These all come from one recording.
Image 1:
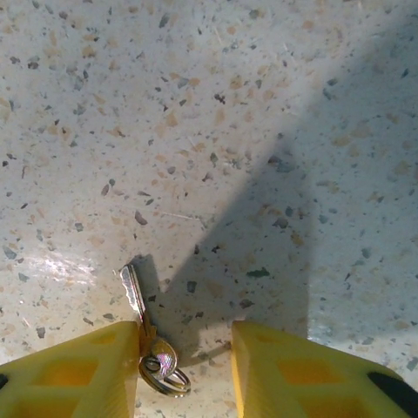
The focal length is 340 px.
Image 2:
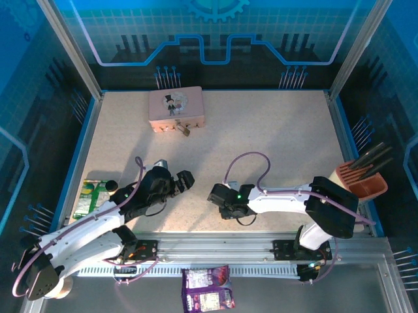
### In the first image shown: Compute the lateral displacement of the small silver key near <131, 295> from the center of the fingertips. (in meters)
Left: 0.014m

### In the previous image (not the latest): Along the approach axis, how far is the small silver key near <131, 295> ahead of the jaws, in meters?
0.006m

